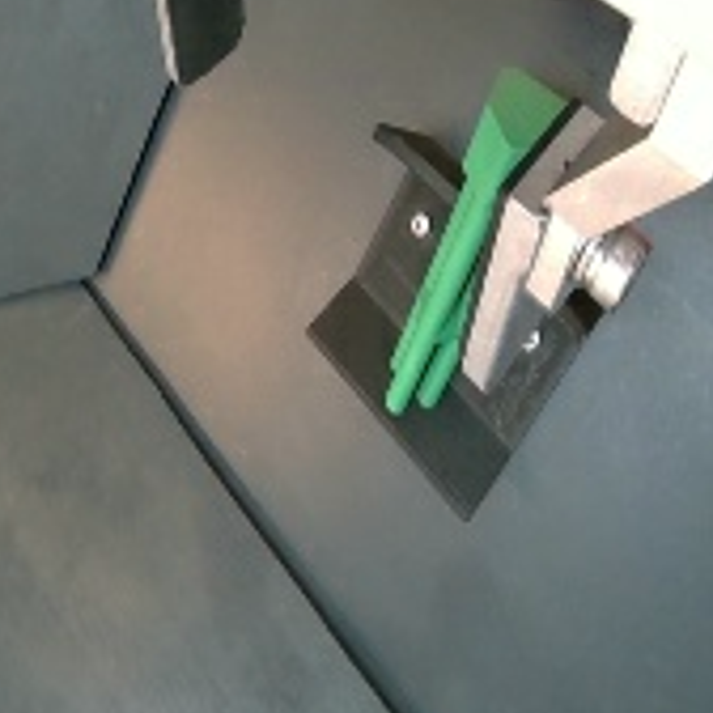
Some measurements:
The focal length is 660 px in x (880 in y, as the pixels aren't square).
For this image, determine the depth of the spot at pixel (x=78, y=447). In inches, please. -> ~18 inches
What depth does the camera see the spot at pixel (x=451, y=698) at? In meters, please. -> ~0.42 meters
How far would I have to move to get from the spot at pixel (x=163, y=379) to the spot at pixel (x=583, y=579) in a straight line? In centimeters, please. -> ~30 centimeters
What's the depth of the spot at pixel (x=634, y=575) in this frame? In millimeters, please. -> ~364 millimeters
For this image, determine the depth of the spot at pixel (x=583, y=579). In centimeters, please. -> ~37 centimeters
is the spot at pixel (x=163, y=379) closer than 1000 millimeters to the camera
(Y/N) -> Y
